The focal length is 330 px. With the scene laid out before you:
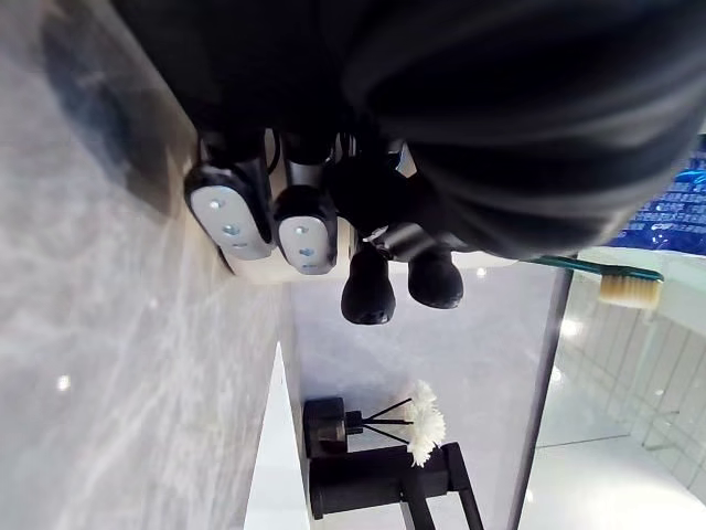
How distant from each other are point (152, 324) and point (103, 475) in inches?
1.36

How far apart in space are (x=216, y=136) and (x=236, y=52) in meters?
0.022

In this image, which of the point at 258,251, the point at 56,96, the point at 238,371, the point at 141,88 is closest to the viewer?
the point at 56,96

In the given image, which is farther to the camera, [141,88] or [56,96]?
[141,88]

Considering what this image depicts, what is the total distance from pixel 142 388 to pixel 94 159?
54 millimetres

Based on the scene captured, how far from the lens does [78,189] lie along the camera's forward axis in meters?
0.063

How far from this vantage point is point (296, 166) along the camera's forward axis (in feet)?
0.304

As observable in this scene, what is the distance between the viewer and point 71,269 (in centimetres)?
6.1

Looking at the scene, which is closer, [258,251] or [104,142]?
[104,142]

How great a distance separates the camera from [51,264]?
57 mm

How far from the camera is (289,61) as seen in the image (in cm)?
6.0

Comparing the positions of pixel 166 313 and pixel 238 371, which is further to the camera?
pixel 238 371

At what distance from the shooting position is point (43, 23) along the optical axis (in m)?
0.055

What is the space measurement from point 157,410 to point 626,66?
118 millimetres

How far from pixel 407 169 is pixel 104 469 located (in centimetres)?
11.5

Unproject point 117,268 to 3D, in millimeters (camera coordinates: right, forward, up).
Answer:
(-54, 74, 2)

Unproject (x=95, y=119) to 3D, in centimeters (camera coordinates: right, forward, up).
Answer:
(-5.4, 6.8, 3.2)

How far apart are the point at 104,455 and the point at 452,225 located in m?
0.088

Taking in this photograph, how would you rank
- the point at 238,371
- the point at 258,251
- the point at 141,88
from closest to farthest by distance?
the point at 141,88
the point at 258,251
the point at 238,371

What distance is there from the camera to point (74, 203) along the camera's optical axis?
62 millimetres

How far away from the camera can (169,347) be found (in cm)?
9.6

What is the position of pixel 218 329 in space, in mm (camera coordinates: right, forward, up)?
(-57, 135, -21)

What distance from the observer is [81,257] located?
0.064 meters
